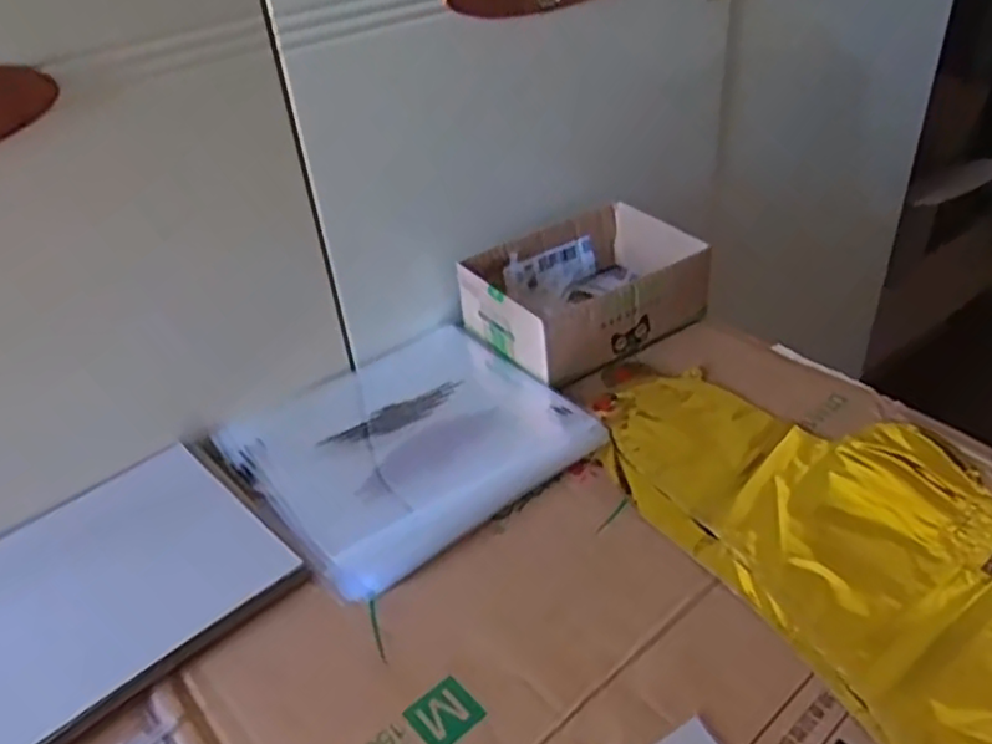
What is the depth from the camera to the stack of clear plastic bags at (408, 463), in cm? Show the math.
Edge pixels: (306, 561), (557, 392)
Real span parallel to the image plane ~ 22.5 cm
Apparent span = sqrt((557 - 306)**2 + (561 - 392)**2) = 303 px
Focal length ~ 810 px
Distance = focal length * real span / apparent span = 810 * 22.5 / 303 = 60.1 cm
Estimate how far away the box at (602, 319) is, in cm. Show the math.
Edge pixels: (476, 335), (708, 244)
Real span parallel to the image plane ~ 22.1 cm
Apparent span = sqrt((708 - 476)**2 + (335 - 244)**2) = 249 px
Distance = focal length * real span / apparent span = 810 * 22.1 / 249 = 71.9 cm
